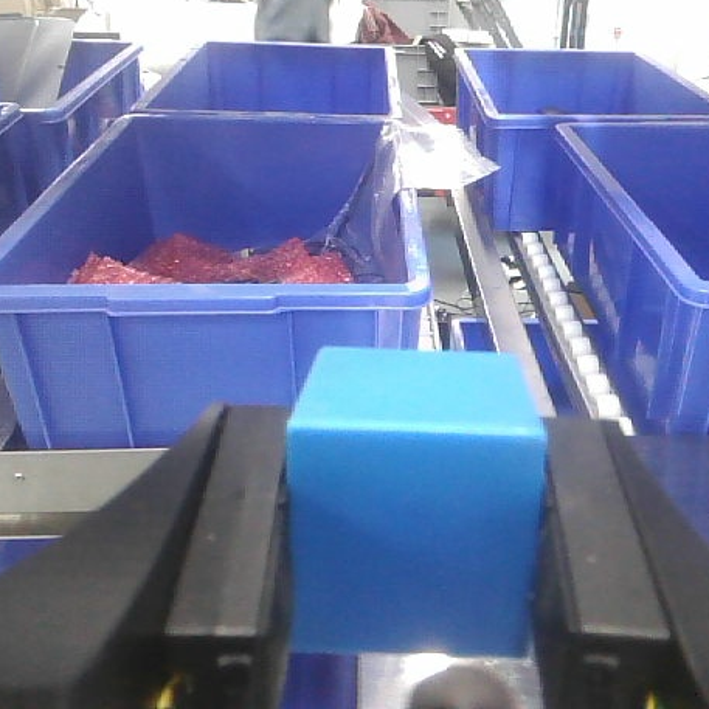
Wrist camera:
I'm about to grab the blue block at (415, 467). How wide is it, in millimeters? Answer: Approx. 32 millimeters.
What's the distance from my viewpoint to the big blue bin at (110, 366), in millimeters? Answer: Approx. 596 millimeters.
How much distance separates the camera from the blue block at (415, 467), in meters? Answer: Approx. 0.10 meters.
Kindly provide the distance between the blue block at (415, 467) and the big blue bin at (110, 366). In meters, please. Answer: Approx. 0.55 meters.
